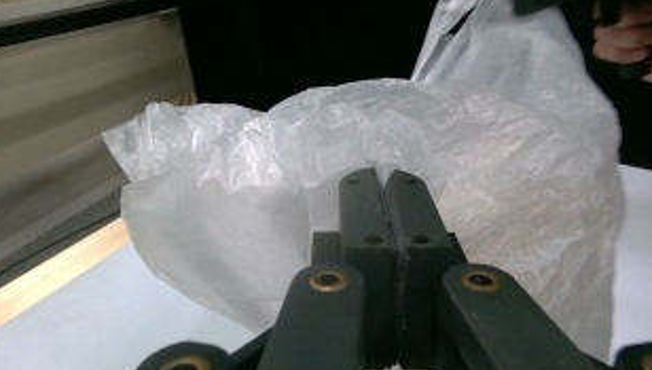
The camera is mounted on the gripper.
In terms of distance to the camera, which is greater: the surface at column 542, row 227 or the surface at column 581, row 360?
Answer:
surface at column 542, row 227
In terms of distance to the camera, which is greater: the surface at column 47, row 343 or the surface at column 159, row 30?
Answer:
surface at column 159, row 30
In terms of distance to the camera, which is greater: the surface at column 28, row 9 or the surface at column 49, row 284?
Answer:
surface at column 28, row 9
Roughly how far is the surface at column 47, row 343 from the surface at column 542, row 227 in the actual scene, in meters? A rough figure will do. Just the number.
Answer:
0.37
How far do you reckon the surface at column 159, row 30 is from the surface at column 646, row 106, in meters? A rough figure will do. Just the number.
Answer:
1.62
